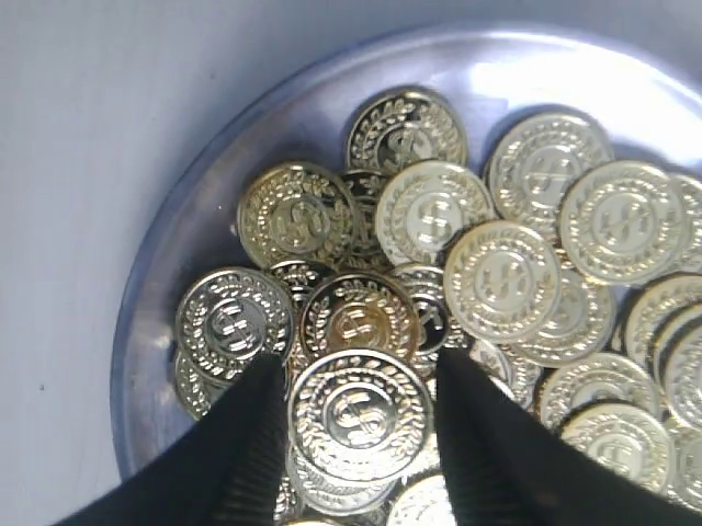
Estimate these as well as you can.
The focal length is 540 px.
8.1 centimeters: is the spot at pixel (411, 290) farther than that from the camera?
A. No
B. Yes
B
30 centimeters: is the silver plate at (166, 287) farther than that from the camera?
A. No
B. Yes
A
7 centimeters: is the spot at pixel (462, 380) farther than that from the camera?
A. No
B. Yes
B
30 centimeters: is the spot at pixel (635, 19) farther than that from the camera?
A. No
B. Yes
A
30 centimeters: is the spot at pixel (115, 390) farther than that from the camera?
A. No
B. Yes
A
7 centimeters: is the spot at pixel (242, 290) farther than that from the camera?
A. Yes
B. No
A
